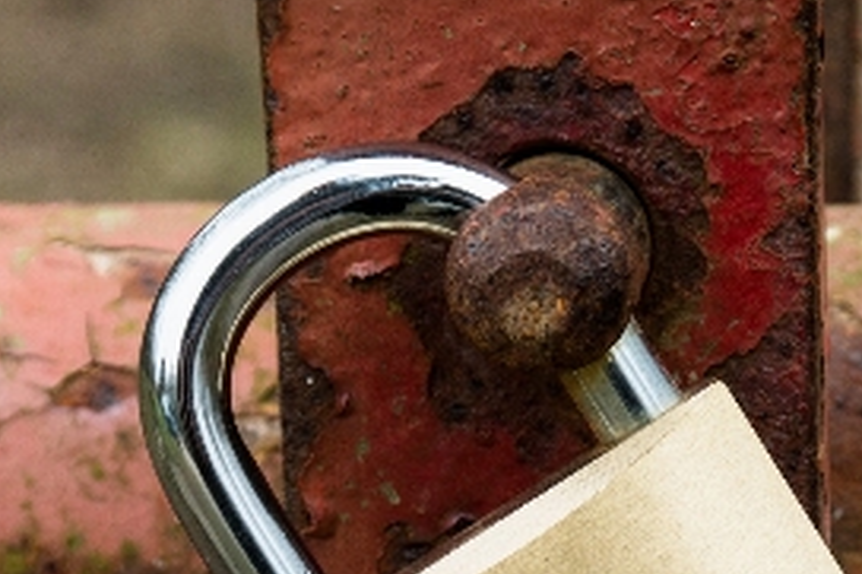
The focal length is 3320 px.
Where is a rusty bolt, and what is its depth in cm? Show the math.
Location: (549, 264)
Opposite edges: (489, 353), (613, 172)
Span in the image = √((613 − 489)² + (353 − 172)²) = 219 px
Physical span ≈ 2.3 cm
Depth = focal length × physical span / span in the image = 3320 × 2.3 / 219 = 34.9 cm
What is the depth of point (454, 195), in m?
0.360
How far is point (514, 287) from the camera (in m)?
0.352
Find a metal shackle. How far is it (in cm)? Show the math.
Location: (223, 318)
Opposite edges: (185, 528), (464, 160)
Span in the image = √((464 − 185)² + (528 − 160)²) = 462 px
Physical span ≈ 5.1 cm
Depth = focal length × physical span / span in the image = 3320 × 5.1 / 462 = 36.6 cm
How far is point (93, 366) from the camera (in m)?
0.458
